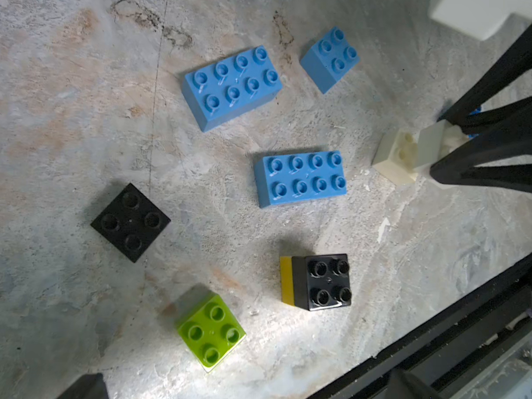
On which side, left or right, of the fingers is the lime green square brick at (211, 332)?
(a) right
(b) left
b
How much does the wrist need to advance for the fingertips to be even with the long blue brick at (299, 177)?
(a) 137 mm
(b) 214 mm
a
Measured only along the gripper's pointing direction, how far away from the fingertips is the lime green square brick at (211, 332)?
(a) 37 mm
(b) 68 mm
b
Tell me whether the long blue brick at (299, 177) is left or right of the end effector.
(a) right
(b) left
a
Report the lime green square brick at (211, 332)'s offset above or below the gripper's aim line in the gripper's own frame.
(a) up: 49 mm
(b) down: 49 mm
b
